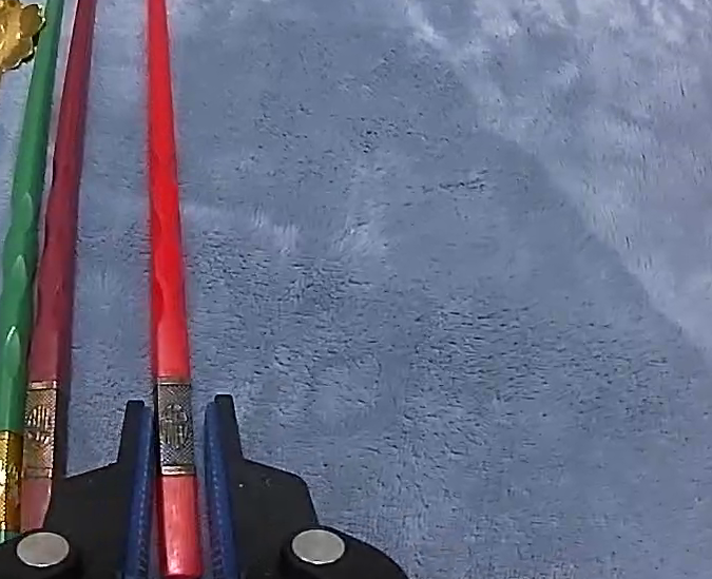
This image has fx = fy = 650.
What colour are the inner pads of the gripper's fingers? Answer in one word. Blue
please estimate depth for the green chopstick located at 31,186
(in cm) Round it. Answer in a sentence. The z-distance from the camera to the green chopstick located at 31,186 is 14 cm.
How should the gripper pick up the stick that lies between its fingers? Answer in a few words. Close gently across its thickness
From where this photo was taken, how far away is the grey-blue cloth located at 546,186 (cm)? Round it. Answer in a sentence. The grey-blue cloth located at 546,186 lies at roughly 16 cm from the camera.
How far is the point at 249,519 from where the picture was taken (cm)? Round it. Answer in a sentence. In camera coordinates, the point at 249,519 has a depth of 9 cm.
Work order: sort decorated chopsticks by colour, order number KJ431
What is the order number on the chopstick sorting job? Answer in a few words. KJ431
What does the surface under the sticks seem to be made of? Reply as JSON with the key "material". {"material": "plush fabric"}
